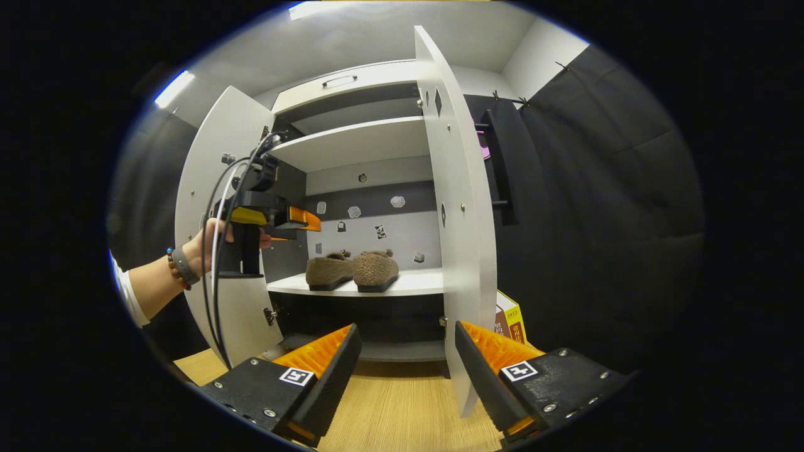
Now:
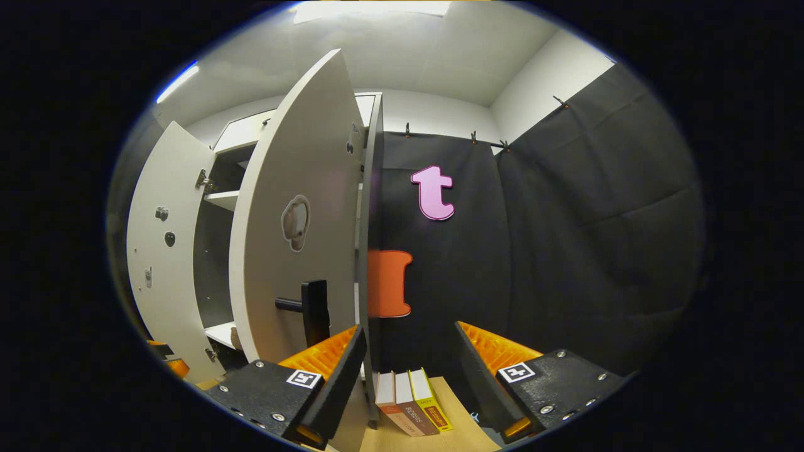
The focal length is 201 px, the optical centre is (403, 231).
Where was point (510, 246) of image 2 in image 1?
[546, 183]
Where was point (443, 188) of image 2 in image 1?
[479, 136]
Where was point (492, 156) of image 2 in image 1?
[515, 110]
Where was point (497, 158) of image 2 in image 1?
[520, 112]
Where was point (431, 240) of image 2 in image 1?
hidden
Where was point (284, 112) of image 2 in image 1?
[436, 50]
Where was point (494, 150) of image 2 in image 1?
[516, 106]
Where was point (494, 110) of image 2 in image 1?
[505, 75]
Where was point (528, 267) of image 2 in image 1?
[564, 199]
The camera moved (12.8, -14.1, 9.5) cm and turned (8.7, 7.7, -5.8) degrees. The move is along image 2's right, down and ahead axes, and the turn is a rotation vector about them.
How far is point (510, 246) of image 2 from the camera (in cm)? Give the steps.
Same point in image 1: (546, 183)
Lens distortion: too large to triangulate
Depth ≈ 75.8 cm
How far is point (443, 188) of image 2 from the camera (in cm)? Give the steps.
Same point in image 1: (479, 136)
Lens distortion: too large to triangulate
Depth ≈ 83.1 cm
